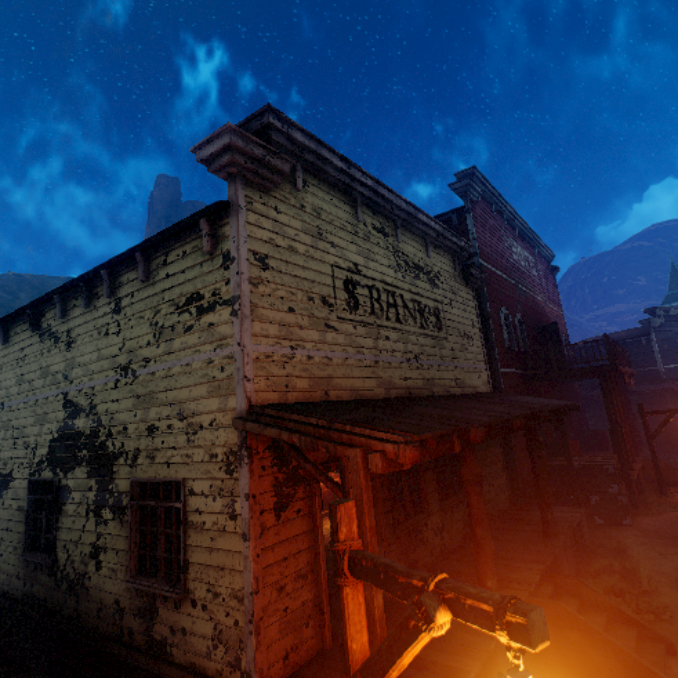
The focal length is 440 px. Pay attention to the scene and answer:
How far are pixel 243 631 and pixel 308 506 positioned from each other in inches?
63.8

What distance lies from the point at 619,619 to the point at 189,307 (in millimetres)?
8541

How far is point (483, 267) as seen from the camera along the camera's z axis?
53.5 feet

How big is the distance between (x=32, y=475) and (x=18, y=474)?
2.44 feet

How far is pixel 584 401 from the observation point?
33254 millimetres

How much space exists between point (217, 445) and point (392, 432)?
264 centimetres

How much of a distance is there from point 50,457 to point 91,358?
94.0 inches

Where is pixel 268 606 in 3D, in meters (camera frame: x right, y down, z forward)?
(-0.86, 3.25, 5.69)

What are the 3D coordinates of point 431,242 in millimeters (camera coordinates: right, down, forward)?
(2579, -2732, 12120)

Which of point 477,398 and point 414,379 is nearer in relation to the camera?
point 414,379

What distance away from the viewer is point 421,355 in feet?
34.2

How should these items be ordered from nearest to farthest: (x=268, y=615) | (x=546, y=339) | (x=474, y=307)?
1. (x=268, y=615)
2. (x=474, y=307)
3. (x=546, y=339)

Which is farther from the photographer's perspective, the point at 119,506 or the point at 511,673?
the point at 119,506

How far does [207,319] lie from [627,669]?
7686 mm

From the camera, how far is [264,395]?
20.3 feet

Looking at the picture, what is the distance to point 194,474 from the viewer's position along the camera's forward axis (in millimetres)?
6384

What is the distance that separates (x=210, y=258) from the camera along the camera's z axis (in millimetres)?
6627

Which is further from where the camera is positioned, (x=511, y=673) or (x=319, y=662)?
(x=319, y=662)

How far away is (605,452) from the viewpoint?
73.7ft

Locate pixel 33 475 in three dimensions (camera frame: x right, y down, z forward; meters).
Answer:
(-6.38, 2.81, 9.52)

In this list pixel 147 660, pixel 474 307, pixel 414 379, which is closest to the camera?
pixel 147 660

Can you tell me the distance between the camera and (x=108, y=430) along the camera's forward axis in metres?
7.93

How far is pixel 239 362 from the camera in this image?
5.98 meters
